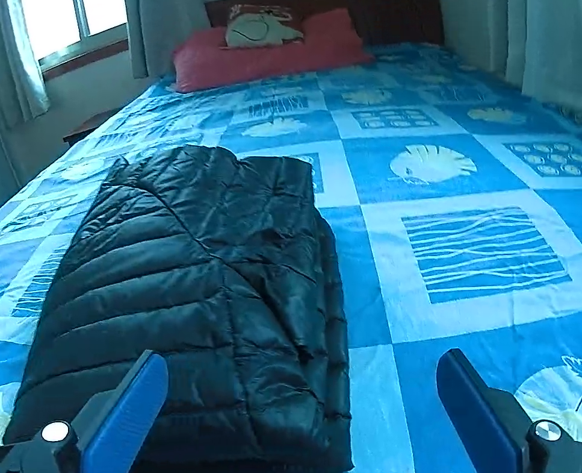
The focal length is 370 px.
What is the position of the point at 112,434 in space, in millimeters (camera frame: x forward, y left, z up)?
(76, 46, -49)

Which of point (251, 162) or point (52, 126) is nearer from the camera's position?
point (251, 162)

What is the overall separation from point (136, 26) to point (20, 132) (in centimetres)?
115.8

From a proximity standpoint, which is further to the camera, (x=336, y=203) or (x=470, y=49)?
(x=470, y=49)

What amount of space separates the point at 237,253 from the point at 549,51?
0.748 metres

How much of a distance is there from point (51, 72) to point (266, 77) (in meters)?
1.493

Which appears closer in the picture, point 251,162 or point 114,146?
point 251,162

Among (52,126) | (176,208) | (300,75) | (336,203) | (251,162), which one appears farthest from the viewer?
(52,126)

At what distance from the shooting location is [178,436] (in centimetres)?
17.0

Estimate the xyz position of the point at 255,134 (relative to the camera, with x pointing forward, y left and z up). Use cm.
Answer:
(74.4, 7.4, 21.2)

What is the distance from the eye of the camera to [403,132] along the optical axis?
0.647 metres

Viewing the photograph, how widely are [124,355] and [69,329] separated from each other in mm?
63

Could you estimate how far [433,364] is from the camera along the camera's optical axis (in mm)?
259

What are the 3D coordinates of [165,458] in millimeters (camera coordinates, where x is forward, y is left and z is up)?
(177, 74, -127)

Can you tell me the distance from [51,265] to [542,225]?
2.091 feet

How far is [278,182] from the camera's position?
0.342m

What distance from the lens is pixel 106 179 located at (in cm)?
44.0

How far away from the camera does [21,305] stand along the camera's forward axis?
1.219ft

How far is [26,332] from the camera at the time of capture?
33.2 centimetres

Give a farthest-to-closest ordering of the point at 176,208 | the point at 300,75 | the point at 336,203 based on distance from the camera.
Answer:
the point at 300,75 → the point at 336,203 → the point at 176,208

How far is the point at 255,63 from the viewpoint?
1.333 meters

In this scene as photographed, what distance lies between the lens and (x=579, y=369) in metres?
0.214

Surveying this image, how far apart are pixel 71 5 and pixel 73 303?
2333 mm
